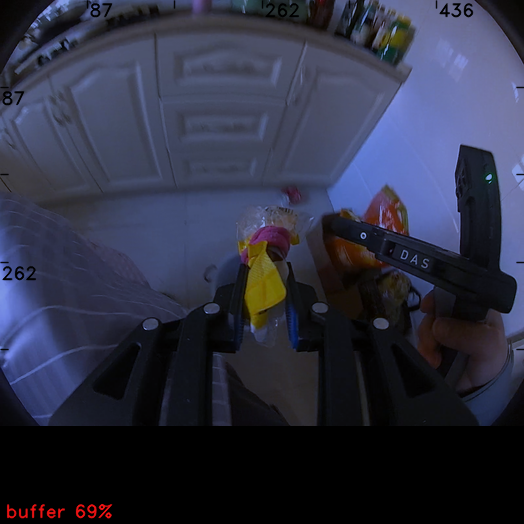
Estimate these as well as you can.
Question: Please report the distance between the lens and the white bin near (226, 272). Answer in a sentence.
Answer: I'd estimate 0.615 metres.

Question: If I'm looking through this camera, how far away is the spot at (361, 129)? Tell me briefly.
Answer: Approximately 0.725 metres.

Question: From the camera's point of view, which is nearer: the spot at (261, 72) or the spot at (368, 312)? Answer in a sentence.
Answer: The spot at (261, 72) is in front.

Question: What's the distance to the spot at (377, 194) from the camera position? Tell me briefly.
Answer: About 0.702 metres.

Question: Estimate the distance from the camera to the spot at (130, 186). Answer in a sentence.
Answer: I'd say 0.796 metres.

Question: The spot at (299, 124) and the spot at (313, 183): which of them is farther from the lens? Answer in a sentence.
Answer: It's the spot at (313, 183).

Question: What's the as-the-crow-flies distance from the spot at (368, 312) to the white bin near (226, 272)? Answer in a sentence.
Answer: The distance is about 0.493 metres.

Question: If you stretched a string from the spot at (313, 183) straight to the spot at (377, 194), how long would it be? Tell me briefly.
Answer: Estimated: 0.403 metres.

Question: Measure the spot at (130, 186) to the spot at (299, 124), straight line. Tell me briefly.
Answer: approx 0.795 metres

